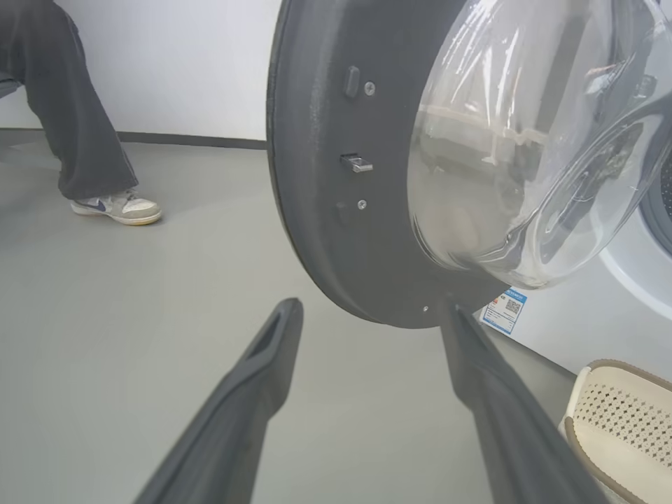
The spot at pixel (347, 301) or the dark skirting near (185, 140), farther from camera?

the dark skirting near (185, 140)

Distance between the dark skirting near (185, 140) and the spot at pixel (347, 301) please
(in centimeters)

146.0 centimeters

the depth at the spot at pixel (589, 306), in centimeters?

51.6 centimeters

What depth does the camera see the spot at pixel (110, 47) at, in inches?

50.9 inches

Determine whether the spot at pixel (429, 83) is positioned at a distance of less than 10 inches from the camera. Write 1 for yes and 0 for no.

1

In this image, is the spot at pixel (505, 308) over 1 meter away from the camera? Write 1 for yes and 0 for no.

0

